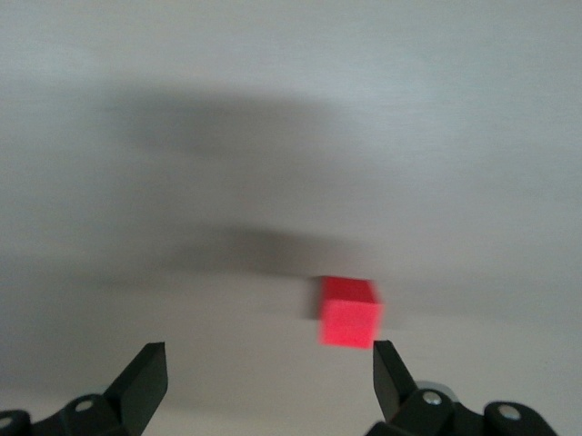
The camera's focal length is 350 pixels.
**Which sits closer to the camera, the red cube located at (x=351, y=314) or the spot at (x=80, y=297), in this frame?**
the red cube located at (x=351, y=314)

**Report the point-to-point distance between the spot at (x=556, y=74) and the spot at (x=554, y=119). Answer in inches.**
about 1.0 inches

**Could you estimate how far the spot at (x=390, y=189) is from the camera in inches?**
about 9.0 inches

**Determine whether the spot at (x=146, y=260) or the spot at (x=427, y=79) is closer to the camera.**
the spot at (x=427, y=79)

**How far from the camera would you say the spot at (x=353, y=138) is in inches?**
about 8.7 inches

**From the viewpoint of this shot, is the spot at (x=556, y=74) under 20 inches away?**
yes

